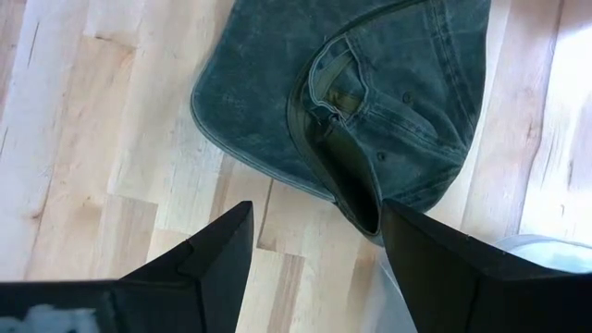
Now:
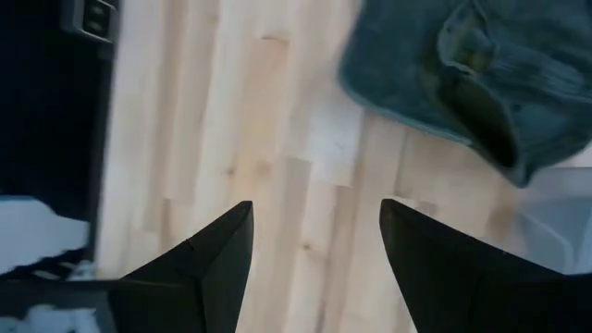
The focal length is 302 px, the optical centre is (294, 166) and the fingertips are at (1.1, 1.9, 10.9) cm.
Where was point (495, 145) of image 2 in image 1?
[359, 198]
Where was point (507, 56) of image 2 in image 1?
[375, 102]
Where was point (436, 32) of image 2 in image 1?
[307, 66]
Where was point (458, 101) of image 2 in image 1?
[327, 143]
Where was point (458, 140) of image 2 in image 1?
[321, 195]
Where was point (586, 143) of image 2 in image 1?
[438, 197]
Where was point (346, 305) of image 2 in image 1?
out of view
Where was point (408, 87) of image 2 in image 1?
[273, 124]
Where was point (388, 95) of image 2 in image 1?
[249, 133]
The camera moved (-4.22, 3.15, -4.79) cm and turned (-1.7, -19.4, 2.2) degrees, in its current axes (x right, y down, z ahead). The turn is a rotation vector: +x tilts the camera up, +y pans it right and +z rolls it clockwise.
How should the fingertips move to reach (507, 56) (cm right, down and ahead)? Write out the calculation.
Same point in image 1: (375, 102)
Lens distortion: small
Corrected for the turn = (375, 102) rotated by (1.7, 19.4, -2.2) degrees = (499, 75)
Shift in y = 75 - 56 = 19 px
Pixels from centre = 75 - 166 = -91 px
Depth = (focal length * move down - pixels from centre * move ahead) / shift = (302 * 3.15 - (-91) * (-4.79)) / 19 = (951.3 - 435.89) / 19 = 515.41 / 19 = 27.1 cm
Right of the camera: about 19.4 cm
Down from the camera: about -10.0 cm
Offset = (right, down, depth) - fingertips = (19.4, -10.0, 27.1) - (1.1, 1.9, 10.9) = (18.3, -11.9, 16.2) cm
Would closing now pinch that exact spot? no
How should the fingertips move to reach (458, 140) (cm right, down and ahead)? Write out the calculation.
Same point in image 1: (321, 195)
Lens distortion: small
Corrected for the turn = (321, 195) rotated by (1.7, 19.4, -2.2) degrees = (433, 185)
Shift in y = 185 - 140 = 45 px
Pixels from centre = 185 - 166 = 19 px
Depth = (focal length * move down - pixels from centre * move ahead) / shift = (302 * 3.15 - 19 * (-4.79)) / 45 = (951.3 - (-91.01)) / 45 = 1042.31 / 45 = 23.2 cm
Right of the camera: about 12.8 cm
Down from the camera: about -2.0 cm
Offset = (right, down, depth) - fingertips = (12.8, -2.0, 23.2) - (1.1, 1.9, 10.9) = (11.7, -3.9, 12.3) cm
Would closing now pinch that exact spot? no
